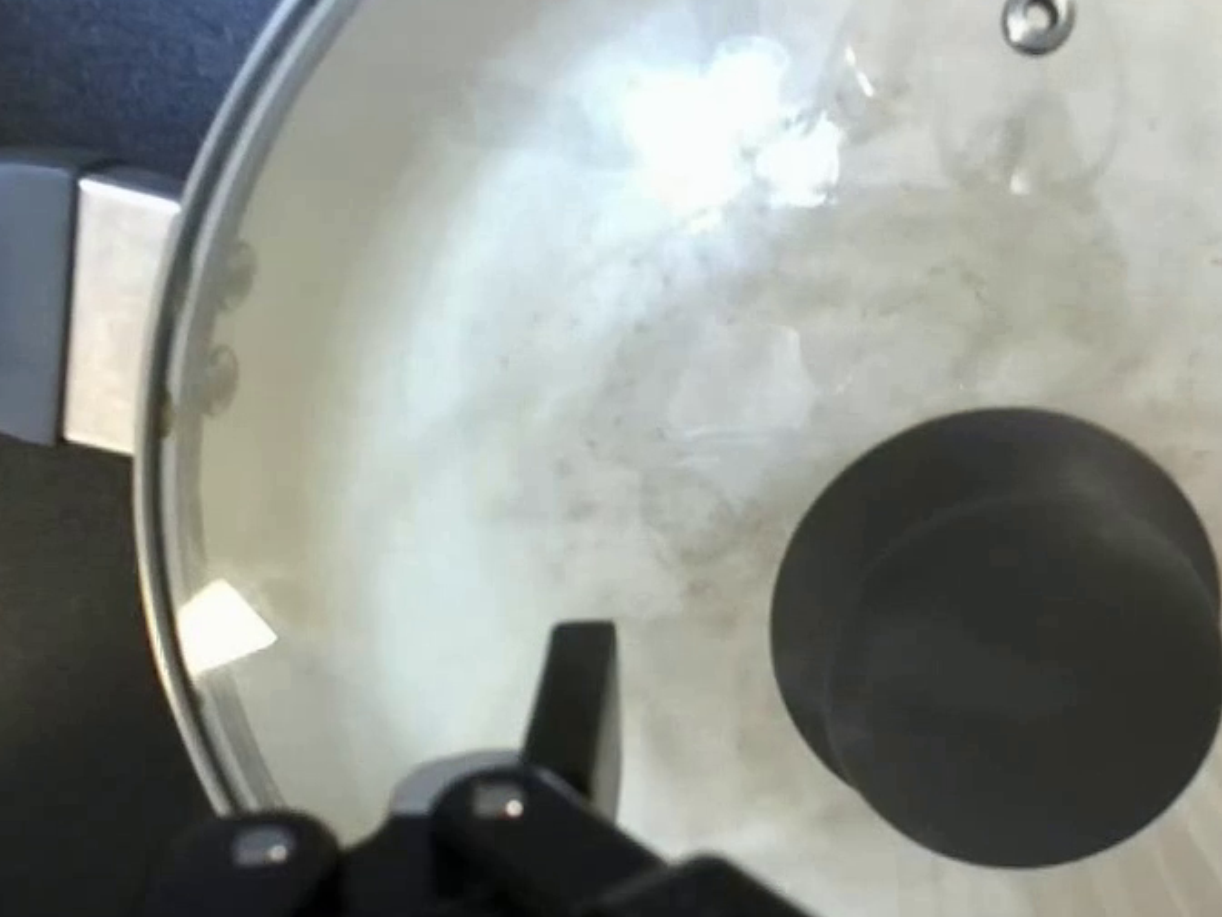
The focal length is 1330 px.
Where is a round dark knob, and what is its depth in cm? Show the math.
Position in the image: (997, 650)
Edge pixels: (998, 410), (998, 865)
Span in the image = 865 − 410 = 455 px
Physical span ≈ 6.5 cm
Distance from the camera = focal length × physical span ÷ span in the image = 1330 × 6.5 ÷ 455 = 19.0 cm
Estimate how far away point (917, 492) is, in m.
0.187
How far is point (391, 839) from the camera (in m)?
0.118
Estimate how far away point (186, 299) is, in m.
0.212
